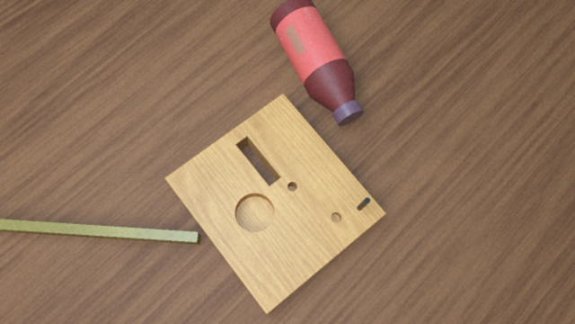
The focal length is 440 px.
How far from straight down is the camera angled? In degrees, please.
17
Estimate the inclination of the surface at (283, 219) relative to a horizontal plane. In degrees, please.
0
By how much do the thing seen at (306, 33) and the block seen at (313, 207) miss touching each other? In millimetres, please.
22
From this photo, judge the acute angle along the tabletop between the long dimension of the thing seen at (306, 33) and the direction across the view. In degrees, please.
64
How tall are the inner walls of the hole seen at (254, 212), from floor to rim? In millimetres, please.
17
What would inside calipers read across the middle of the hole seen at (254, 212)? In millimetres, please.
38
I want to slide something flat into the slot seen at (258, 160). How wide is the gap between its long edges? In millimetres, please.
15
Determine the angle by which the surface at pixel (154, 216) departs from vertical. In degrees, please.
90
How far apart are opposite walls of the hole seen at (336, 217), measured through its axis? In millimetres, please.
10
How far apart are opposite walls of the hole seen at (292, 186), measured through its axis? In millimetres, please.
10
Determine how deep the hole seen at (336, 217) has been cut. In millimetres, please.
10
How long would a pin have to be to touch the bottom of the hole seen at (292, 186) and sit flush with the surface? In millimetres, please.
18
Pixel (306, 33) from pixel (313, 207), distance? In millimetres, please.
179
